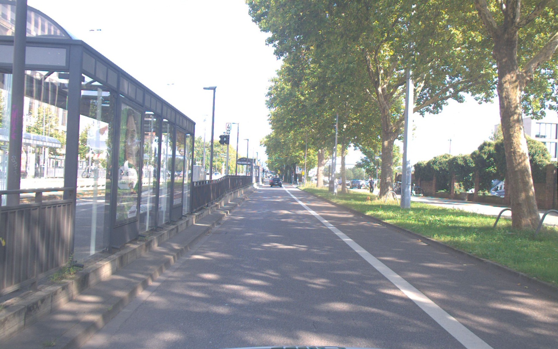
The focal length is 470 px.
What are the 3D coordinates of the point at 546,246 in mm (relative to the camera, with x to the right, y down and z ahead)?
(5512, 1489, 9845)

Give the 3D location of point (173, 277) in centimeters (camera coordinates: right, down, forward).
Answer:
(-159, 144, 674)

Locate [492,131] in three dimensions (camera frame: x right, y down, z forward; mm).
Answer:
(26464, -4790, 59431)

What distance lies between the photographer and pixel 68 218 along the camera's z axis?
17.0 ft

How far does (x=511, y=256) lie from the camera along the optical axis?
8158 millimetres

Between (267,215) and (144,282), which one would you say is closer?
(144,282)

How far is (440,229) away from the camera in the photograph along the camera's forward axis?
41.1 ft

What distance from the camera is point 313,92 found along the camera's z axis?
107 feet

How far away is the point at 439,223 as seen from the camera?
13872 millimetres

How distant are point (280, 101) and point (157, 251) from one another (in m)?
34.1

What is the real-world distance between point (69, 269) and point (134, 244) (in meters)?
2.29

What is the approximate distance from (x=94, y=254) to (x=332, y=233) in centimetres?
715

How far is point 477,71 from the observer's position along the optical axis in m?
25.6

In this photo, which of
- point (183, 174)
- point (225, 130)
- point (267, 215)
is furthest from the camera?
point (225, 130)

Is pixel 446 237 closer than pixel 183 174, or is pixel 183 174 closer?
pixel 446 237

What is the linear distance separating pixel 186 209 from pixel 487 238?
7791 mm

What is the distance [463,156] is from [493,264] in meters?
34.2

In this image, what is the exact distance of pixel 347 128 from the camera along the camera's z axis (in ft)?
156

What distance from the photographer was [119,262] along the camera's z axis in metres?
6.62

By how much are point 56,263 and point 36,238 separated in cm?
54

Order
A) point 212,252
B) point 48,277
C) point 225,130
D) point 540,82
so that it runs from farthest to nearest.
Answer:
point 225,130, point 540,82, point 212,252, point 48,277

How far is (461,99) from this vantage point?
34390mm

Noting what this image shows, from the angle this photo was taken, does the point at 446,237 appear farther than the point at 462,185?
No
